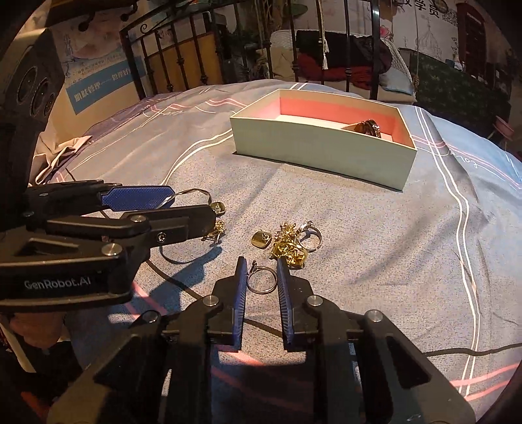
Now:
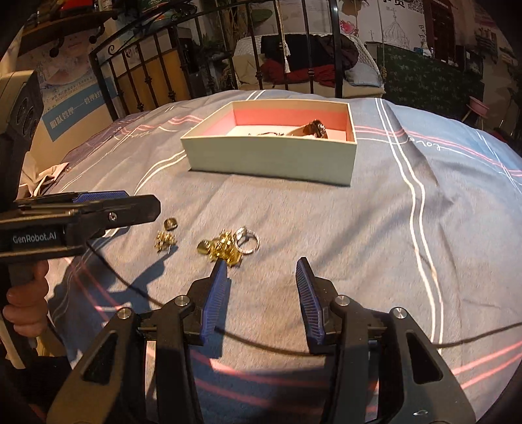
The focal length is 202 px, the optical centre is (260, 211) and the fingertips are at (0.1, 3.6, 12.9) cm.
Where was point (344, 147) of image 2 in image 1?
[403, 151]
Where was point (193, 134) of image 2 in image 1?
[242, 115]
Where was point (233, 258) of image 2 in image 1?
[295, 255]
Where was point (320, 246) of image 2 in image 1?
[383, 248]
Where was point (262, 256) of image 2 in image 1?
[327, 254]
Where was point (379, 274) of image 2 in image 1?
[435, 281]
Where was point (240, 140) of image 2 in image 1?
[295, 127]
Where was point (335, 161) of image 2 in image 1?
[393, 164]
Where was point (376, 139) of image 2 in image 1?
[420, 148]
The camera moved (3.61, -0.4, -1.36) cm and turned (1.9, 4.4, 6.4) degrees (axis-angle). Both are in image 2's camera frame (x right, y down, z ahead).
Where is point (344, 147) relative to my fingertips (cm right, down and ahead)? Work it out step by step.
In image 1: (403, 151)
Lens distortion: too large to triangulate
Depth by eye ≈ 16.5 cm
Right of the camera ≈ 7.6 cm
Down from the camera ≈ -5.7 cm
Offset = (right, down, depth) - fingertips = (7.6, -5.7, 16.5) - (0.1, 3.6, 12.9) = (7.5, -9.3, 3.6) cm
Between the fingers? no
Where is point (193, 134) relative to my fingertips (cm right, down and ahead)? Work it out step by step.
In image 1: (242, 115)
Lens distortion: too large to triangulate
Depth by eye ≈ 24.0 cm
Right of the camera ≈ -8.7 cm
Down from the camera ≈ -10.1 cm
Offset = (right, down, depth) - fingertips = (-8.7, -10.1, 24.0) - (0.1, 3.6, 12.9) = (-8.8, -13.7, 11.1) cm
Between the fingers? no
